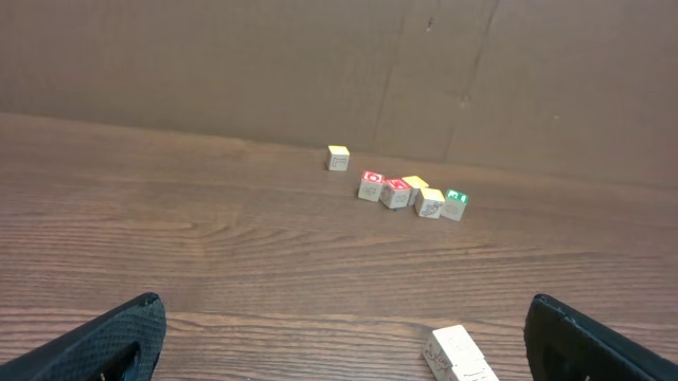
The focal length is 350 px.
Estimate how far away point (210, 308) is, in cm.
28.7
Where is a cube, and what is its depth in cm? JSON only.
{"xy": [429, 202], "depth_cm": 46.1}
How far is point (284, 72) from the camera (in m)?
0.56
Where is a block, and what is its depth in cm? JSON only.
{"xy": [373, 179], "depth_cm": 47.4}
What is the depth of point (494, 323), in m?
0.33
